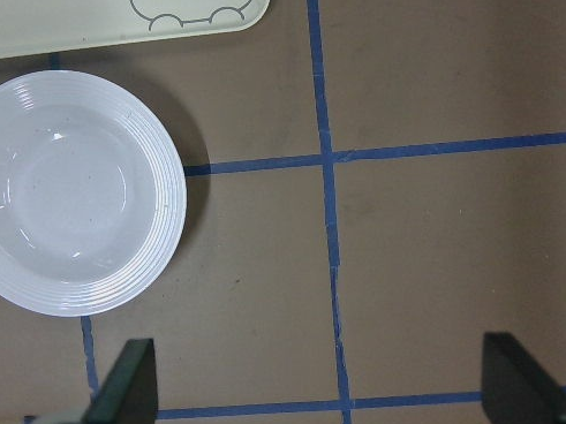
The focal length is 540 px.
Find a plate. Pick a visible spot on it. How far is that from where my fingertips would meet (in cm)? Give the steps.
Where the fingertips would meet: pixel (315, 347), depth ≈ 16.0 cm
Plate: pixel (63, 186), depth ≈ 50.6 cm
Forward = object depth - fingertip depth = 50.6 - 16.0 = 34.6 cm
Right of the fingertips ≈ -21.1 cm
Down from the fingertips ≈ -2.8 cm
Distance = sqrt(forward^2 + right^2 + down^2) = sqrt(34.6^2 + (-21.1)^2 + (-2.8)^2) = 40.6 cm
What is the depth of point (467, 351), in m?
0.51
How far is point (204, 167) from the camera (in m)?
0.50
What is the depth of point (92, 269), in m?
0.50
